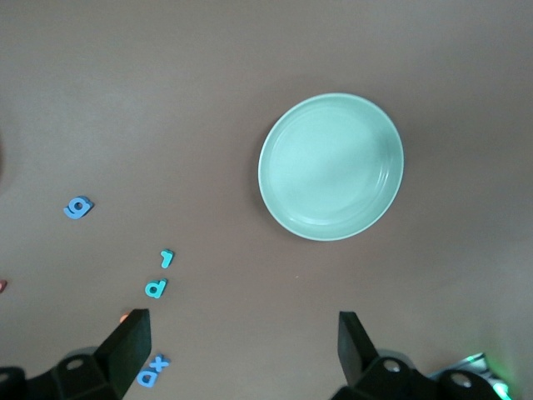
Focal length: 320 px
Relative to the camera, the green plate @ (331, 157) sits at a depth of 445 mm.
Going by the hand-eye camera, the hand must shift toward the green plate up.
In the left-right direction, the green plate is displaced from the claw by 101 mm right.
